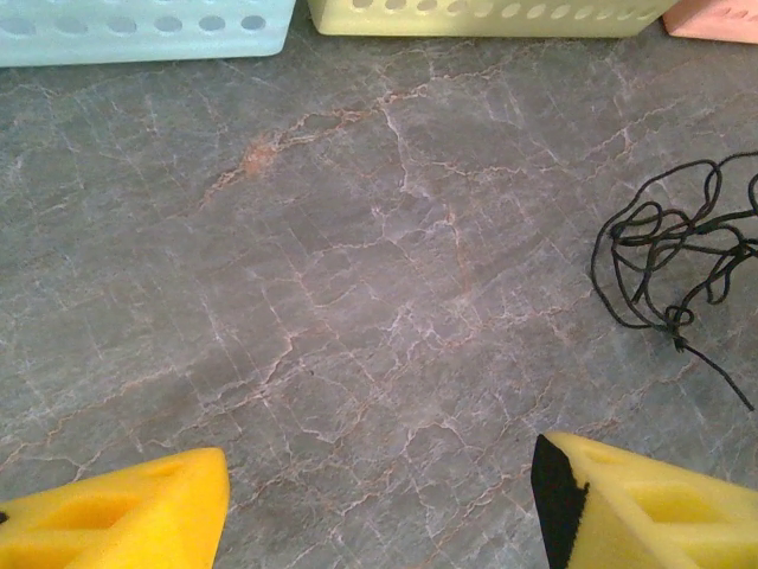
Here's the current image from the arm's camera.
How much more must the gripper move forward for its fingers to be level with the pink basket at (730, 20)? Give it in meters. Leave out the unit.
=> 0.242
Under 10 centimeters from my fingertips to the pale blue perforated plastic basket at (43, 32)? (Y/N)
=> N
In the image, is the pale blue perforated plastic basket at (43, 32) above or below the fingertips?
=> above
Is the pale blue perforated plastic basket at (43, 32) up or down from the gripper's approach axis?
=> up
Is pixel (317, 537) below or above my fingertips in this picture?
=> below
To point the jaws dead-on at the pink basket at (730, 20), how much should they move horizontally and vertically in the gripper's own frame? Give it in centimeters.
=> 20.2 to the right / 9.3 up
